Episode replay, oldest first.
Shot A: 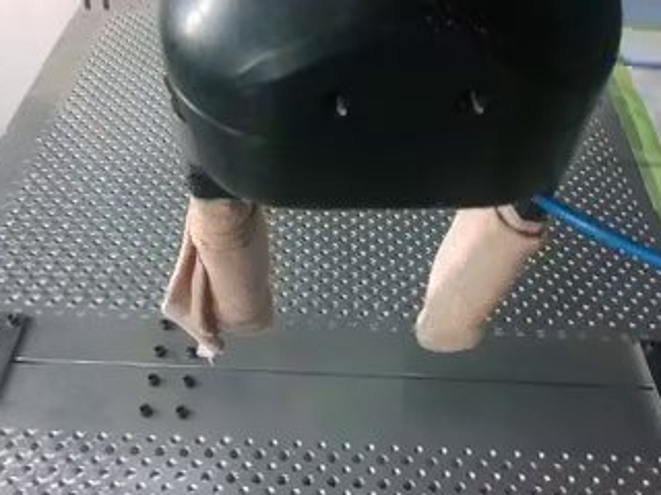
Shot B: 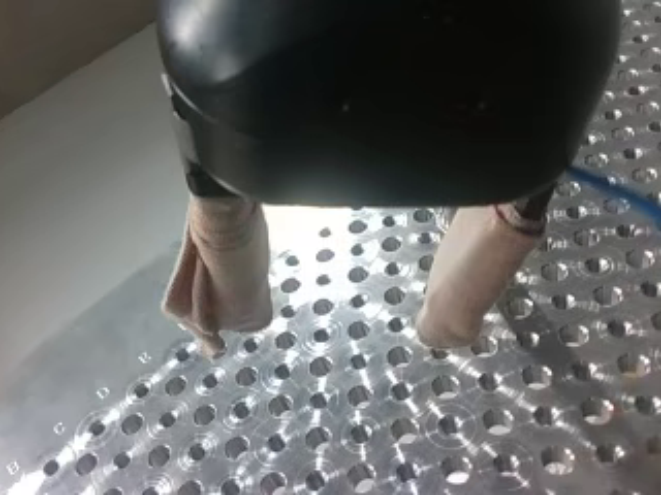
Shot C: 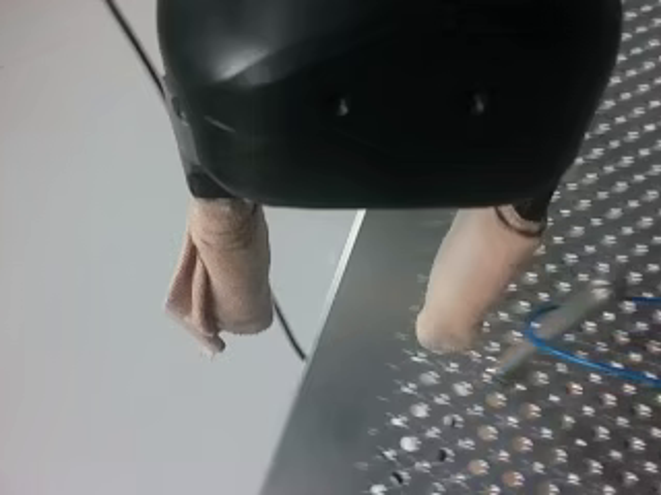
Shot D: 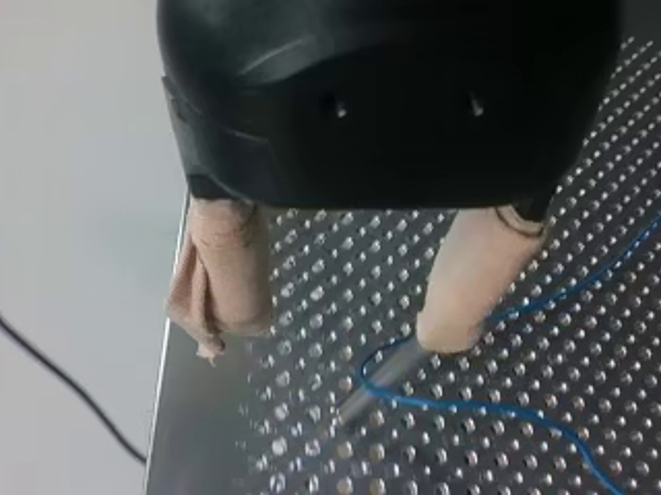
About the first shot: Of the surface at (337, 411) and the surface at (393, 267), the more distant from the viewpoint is the surface at (393, 267).
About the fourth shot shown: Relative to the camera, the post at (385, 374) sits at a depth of 29.6 cm.
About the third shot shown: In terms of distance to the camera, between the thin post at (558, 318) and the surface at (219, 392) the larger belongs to the surface at (219, 392).
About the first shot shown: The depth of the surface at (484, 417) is 54.0 cm.
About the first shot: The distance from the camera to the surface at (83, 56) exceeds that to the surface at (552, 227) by 20.0 cm.
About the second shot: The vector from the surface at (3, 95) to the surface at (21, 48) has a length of 17.2 cm.
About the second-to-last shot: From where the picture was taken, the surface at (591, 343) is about 38.3 cm away.
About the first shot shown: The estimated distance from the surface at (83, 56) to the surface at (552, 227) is 68.6 cm.
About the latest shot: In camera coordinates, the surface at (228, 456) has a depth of 36.1 cm.
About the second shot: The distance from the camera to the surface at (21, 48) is 212.5 cm.
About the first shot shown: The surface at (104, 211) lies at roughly 69.6 cm from the camera.
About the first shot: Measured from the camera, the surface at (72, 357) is 56.1 cm away.
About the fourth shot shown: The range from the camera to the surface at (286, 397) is 38.3 cm.
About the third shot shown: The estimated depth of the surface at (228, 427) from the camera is 108.1 cm.
